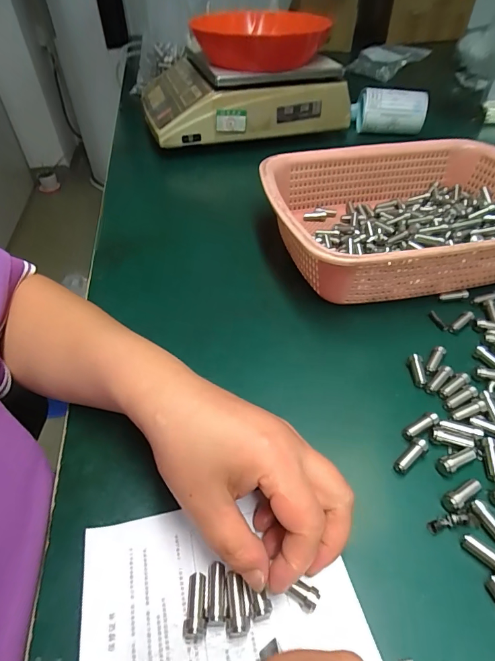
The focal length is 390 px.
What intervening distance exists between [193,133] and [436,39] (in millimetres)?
1274

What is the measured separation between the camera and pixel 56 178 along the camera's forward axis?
216.2 centimetres

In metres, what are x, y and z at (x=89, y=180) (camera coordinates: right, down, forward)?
(-0.931, -0.879, 2.295)

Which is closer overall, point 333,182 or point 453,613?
point 453,613

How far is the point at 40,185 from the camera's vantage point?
220.7 centimetres

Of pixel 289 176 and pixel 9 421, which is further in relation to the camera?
pixel 289 176

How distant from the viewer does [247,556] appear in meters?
0.19

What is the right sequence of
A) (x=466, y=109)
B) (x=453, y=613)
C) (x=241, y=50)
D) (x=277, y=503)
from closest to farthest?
1. (x=277, y=503)
2. (x=453, y=613)
3. (x=241, y=50)
4. (x=466, y=109)

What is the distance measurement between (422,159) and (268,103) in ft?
0.88

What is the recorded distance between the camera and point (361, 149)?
1.506ft

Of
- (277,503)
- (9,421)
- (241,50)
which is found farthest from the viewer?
(241,50)

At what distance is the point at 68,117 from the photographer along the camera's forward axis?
2.16 meters

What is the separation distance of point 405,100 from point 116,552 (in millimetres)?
755

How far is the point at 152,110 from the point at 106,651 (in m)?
0.72

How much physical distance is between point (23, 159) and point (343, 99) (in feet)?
6.61

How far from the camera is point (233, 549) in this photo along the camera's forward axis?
19.4 centimetres

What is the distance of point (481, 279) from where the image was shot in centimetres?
37.3

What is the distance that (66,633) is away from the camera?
0.640 feet

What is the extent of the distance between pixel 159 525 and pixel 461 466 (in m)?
0.20

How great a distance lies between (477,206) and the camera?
1.410 feet

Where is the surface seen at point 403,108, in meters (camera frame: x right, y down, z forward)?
(0.265, -0.375, 0.661)

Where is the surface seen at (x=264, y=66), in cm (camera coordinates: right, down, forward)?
(2.5, -38.9, 57.6)

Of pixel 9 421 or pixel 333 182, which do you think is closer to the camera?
pixel 9 421
